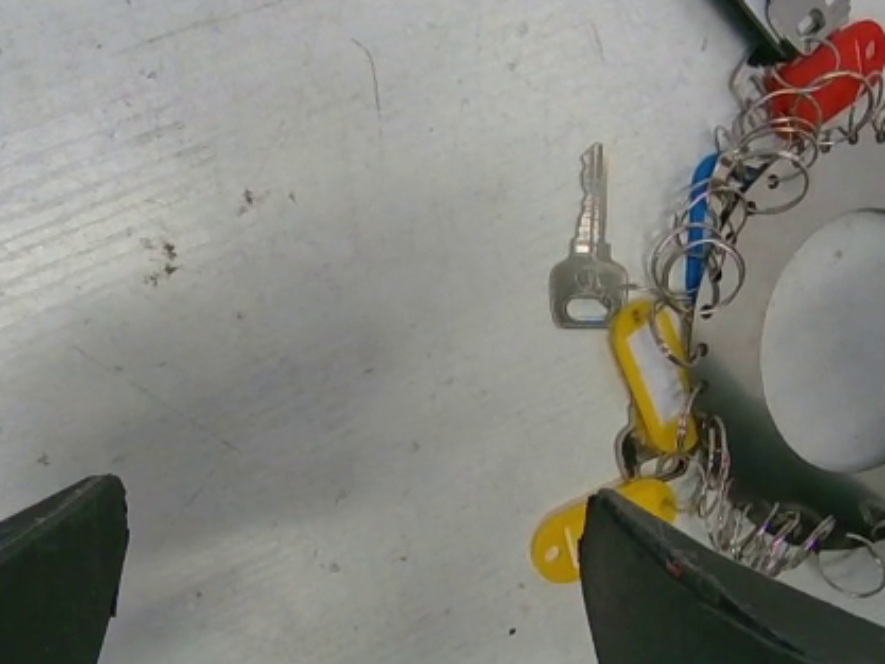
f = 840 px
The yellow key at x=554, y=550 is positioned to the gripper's right.
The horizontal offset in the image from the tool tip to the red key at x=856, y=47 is 15.1 centimeters right.
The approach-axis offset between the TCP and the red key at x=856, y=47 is 17.0 centimeters.
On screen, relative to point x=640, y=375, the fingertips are lower.
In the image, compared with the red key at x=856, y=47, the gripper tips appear lower.
